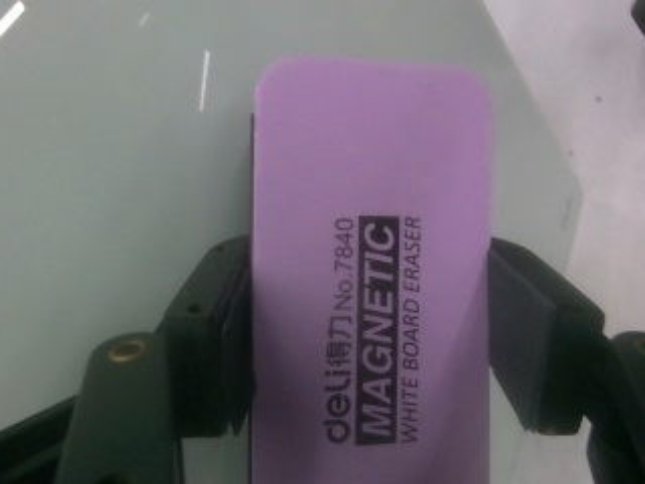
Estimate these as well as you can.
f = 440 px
Query: Is the purple magnetic eraser near <369, 251> at less than 5 centimetres from the camera?
Result: Nope.
